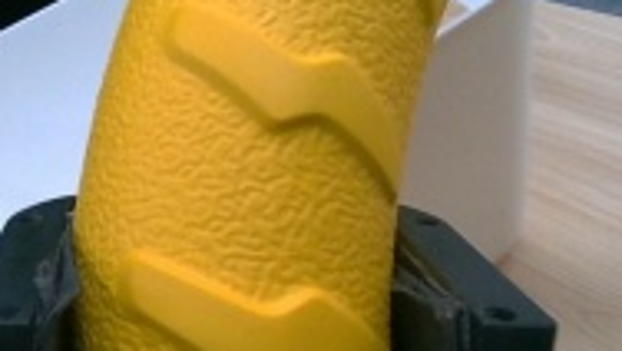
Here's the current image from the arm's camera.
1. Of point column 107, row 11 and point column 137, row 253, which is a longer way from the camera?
Point column 107, row 11 is the more distant one.
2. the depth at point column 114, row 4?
The camera is 14.5 inches from point column 114, row 4.
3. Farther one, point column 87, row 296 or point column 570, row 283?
Point column 570, row 283 is the more distant one.
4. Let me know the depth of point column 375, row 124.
I'd say 3.2 inches.
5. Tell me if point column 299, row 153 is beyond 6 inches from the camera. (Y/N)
N
